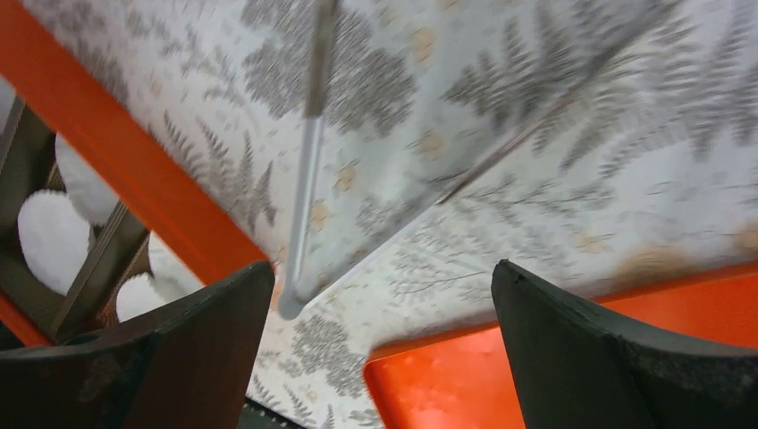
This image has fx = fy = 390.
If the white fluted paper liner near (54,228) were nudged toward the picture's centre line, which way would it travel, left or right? right
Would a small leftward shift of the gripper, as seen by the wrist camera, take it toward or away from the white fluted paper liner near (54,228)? toward
